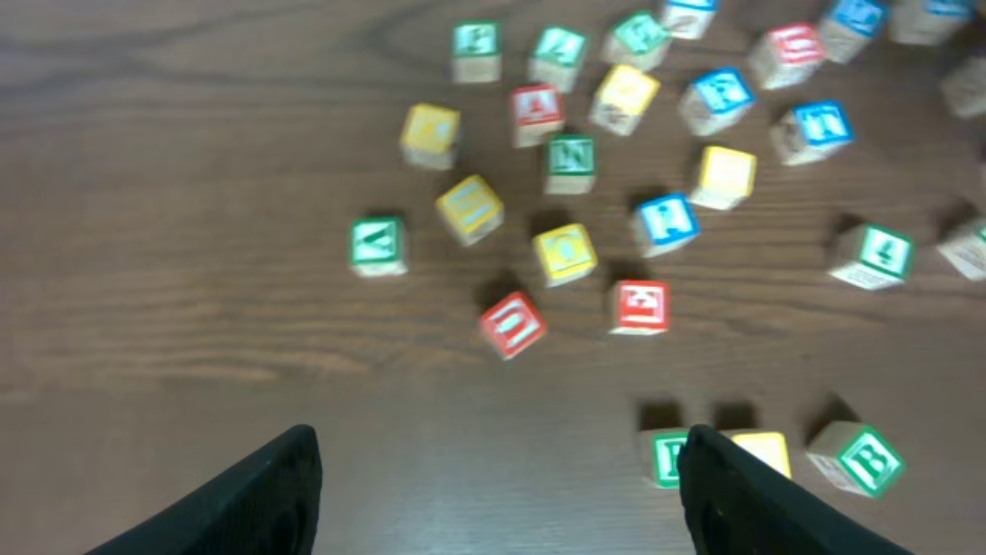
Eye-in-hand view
<question>How wide do my fingers need to spread to hold the yellow block at (429, 133)? (in centimeters)</question>
<answer>3.5</answer>
